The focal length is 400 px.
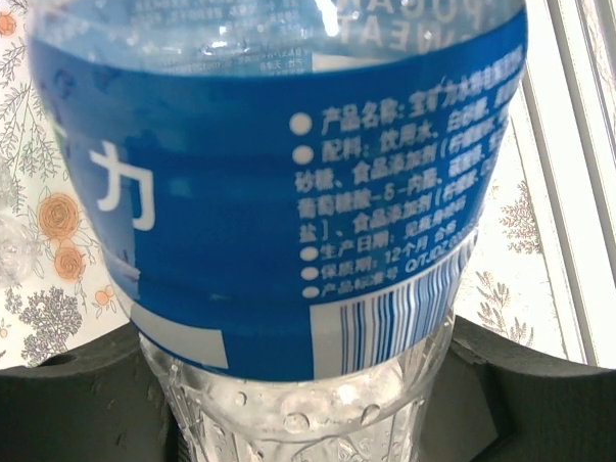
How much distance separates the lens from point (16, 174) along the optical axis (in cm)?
34.4

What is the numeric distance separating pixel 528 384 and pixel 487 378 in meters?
0.011

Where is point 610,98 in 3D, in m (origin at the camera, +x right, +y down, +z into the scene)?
(0.212, -0.093, 0.282)

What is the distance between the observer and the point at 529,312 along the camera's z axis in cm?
28.9

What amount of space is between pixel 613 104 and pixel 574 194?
67 mm

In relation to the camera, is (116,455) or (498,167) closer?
(116,455)

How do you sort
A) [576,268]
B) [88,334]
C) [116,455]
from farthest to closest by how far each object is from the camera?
[88,334]
[576,268]
[116,455]

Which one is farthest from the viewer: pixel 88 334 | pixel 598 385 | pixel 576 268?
pixel 88 334

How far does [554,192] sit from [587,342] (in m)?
0.110

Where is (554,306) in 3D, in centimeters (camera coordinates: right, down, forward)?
(17.7, 5.4, 28.7)

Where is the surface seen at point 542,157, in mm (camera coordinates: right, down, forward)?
(169, -52, 288)

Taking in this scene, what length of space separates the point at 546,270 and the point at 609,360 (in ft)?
0.250

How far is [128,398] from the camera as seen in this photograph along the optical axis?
0.067m

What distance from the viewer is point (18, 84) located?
343 millimetres

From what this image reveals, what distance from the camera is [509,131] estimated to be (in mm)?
290

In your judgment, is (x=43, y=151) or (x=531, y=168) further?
(x=43, y=151)

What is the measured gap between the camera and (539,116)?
0.288 meters

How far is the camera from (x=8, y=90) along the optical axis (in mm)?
345

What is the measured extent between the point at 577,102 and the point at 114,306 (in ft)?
1.276

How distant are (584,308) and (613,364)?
4.3 centimetres

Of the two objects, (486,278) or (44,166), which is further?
(44,166)

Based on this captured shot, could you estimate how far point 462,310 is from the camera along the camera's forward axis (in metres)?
0.295

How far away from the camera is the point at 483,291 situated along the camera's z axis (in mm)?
293
